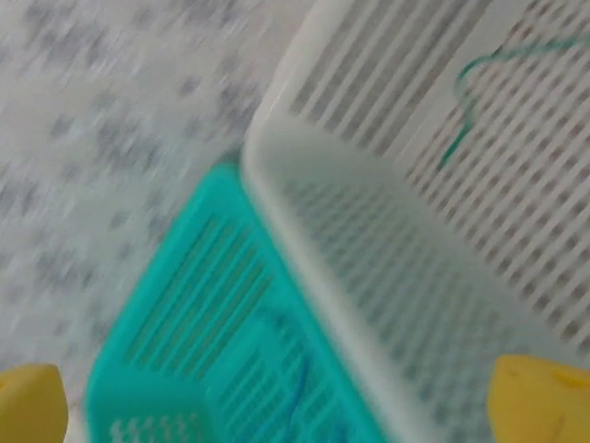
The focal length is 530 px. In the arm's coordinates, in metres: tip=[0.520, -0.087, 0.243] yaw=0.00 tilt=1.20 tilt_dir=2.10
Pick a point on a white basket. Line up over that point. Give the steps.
White basket: at (552, 242)
Spot straight below the gripper: right of the picture
Gap right in the picture ≈ -0.035 m
Gap up in the picture ≈ 0.089 m
Picture right, in the arm's axes = (cos(yaw), sin(yaw)) = (cos(0.00), sin(0.00)) = (1.000, 0.000)
Picture up, in the arm's axes = (-sin(yaw), cos(yaw)) = (0.000, 1.000)
Move = gap right · picture right + gap up · picture up = -0.035 · (1.000, 0.000) + 0.089 · (0.000, 1.000) = (-0.035, 0.089) m
Goal = tip + move = (0.520, -0.087) + (-0.035, 0.089) = (0.485, 0.002) m
Length of the move = √((-0.035)² + 0.089²) = 0.096 m
Already lined up (within 0.02 m)? 0.096 ≥ 0.02, so no
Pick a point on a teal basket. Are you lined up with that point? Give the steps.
Teal basket: at (224, 404)
Spot straight below the gripper: right of the picture
Gap right in the picture ≈ -0.342 m
Gap up in the picture ≈ 0.038 m
Picture right, in the arm's axes = (cos(yaw), sin(yaw)) = (cos(0.00), sin(0.00)) = (1.000, 0.000)
Picture up, in the arm's axes = (-sin(yaw), cos(yaw)) = (0.000, 1.000)
Move = gap right · picture right + gap up · picture up = -0.342 · (1.000, 0.000) + 0.038 · (0.000, 1.000) = (-0.342, 0.038) m
Goal = tip + move = (0.520, -0.087) + (-0.342, 0.038) = (0.178, -0.049) m
Length of the move = √((-0.342)² + 0.038²) = 0.344 m
Lined up (within 0.02 m)? 0.344 ≥ 0.02, so no
